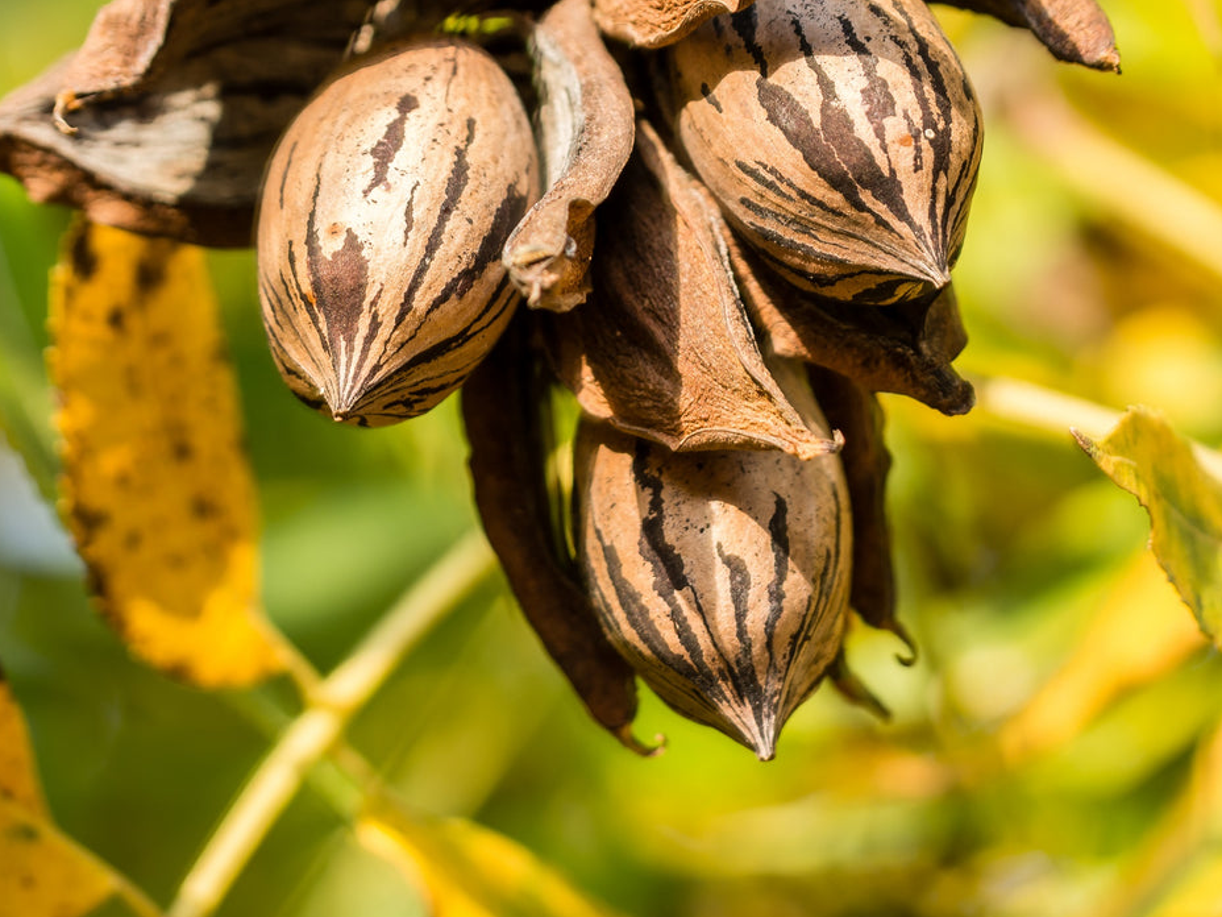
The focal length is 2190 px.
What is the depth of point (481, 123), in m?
0.193
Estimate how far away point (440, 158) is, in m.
0.189
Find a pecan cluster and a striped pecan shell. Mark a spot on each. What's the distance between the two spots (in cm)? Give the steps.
Pecan cluster: at (594, 189), depth ≈ 18.2 cm
Striped pecan shell: at (393, 229), depth ≈ 18.6 cm
Offset across the image ≈ 1.7 cm
Depth offset = 18.6 - 18.2 = 0.4 cm
Total distance = √(offset across the image² + depth offset²) = √(1.7² + 0.4²) = 1.7 cm
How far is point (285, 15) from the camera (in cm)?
21.7
